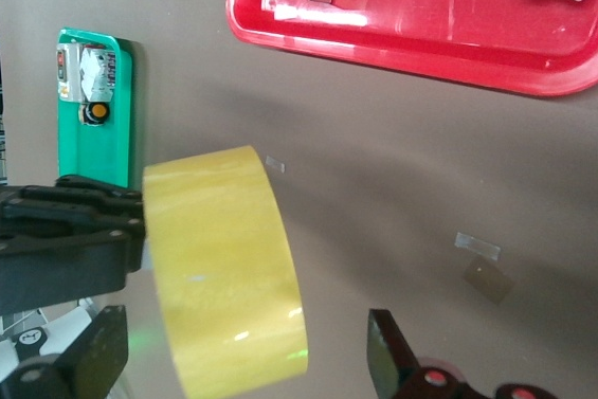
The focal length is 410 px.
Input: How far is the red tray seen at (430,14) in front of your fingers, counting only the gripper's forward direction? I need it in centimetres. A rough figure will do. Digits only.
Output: 15
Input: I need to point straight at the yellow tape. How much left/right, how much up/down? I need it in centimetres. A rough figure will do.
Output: left by 1, then up by 0
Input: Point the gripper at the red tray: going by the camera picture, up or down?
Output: up
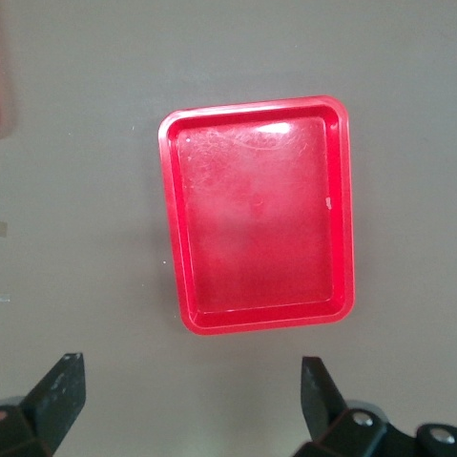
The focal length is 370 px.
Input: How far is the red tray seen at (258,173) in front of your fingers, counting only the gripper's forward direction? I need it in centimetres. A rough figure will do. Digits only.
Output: 40
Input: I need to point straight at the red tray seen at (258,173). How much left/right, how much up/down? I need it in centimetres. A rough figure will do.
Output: right by 7, then up by 10
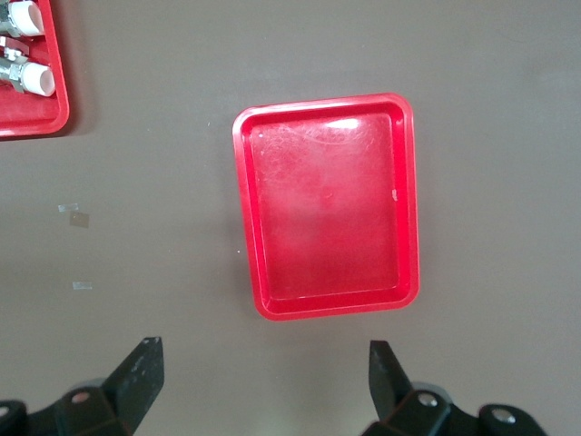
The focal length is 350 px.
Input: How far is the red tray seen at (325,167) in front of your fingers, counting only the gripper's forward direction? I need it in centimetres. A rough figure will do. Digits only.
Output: 40
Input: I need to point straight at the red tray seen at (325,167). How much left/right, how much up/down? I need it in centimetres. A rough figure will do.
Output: right by 7, then up by 10
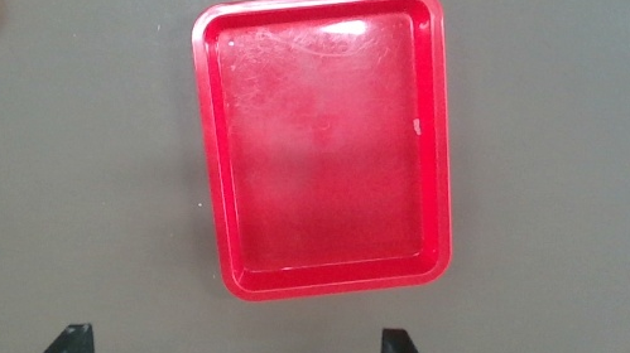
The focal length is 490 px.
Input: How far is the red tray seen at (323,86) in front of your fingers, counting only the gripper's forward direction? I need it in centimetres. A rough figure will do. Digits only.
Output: 40
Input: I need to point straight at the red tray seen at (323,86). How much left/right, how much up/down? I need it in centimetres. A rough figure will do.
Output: right by 7, then up by 10
